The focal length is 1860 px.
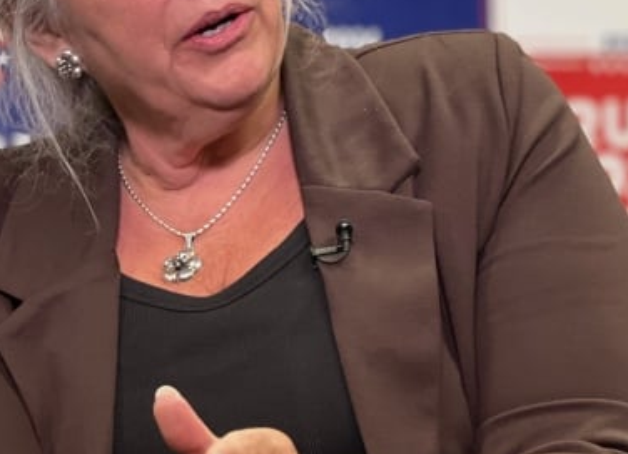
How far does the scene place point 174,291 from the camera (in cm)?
190

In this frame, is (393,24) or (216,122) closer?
(216,122)

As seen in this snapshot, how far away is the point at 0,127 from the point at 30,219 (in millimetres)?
2011

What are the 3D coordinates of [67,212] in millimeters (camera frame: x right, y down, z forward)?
(-263, -15, 1991)

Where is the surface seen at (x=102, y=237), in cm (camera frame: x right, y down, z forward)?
(-22, 1, 195)

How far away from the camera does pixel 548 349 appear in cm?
176

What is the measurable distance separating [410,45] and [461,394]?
411 millimetres

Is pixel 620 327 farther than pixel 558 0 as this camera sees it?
No

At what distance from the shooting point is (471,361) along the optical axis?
1842 millimetres

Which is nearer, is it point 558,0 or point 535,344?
point 535,344

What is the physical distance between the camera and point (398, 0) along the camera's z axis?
4307 mm

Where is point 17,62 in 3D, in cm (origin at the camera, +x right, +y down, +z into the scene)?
(-34, -19, 213)

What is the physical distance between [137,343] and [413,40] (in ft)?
1.51

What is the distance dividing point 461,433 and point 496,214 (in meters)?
0.22

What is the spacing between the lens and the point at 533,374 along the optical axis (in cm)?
176

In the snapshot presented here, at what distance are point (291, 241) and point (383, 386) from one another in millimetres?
198

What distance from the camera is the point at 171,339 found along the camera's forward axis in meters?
1.85

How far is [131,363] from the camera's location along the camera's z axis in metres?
1.85

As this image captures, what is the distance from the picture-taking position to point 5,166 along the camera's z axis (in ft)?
6.68

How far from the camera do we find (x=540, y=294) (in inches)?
70.2

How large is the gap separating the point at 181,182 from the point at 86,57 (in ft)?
0.57
